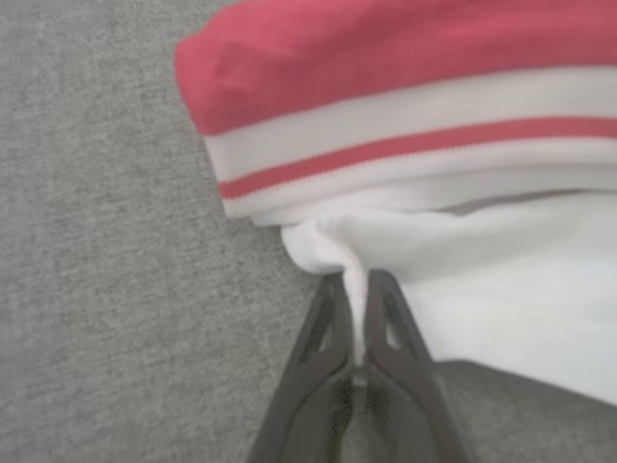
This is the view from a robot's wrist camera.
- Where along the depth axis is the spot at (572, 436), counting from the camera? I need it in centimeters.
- roughly 9.0 centimeters
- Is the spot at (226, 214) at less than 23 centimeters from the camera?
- yep
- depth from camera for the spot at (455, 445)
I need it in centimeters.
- roughly 6.4 centimeters
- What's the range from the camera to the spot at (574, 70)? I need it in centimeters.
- roughly 8.4 centimeters
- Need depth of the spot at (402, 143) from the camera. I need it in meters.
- roughly 0.092 meters
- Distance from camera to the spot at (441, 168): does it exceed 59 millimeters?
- yep
